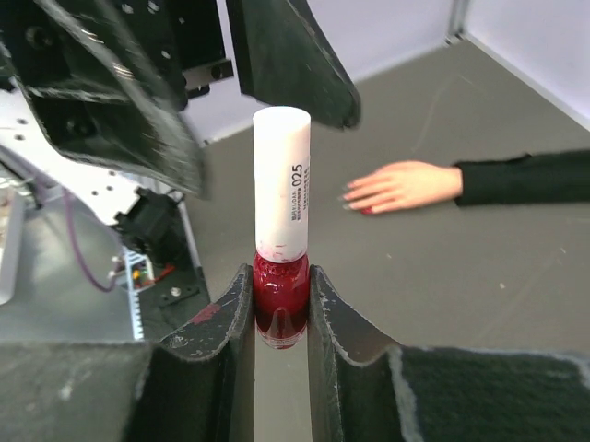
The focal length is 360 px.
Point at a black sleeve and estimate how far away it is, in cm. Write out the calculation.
Pixel: (548, 177)
Edge pixels: (522, 157), (523, 203)
Span in pixels = sqrt((523 - 522)^2 + (203 - 157)^2) = 46 px
Physical span ≈ 7.2 cm
Distance from the camera = focal length * physical span / span in pixels = 360 * 7.2 / 46 = 56.3 cm
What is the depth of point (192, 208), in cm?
69.0
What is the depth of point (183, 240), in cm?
63.0
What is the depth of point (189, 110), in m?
0.776
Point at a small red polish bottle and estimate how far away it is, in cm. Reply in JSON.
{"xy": [281, 126], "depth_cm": 8.9}
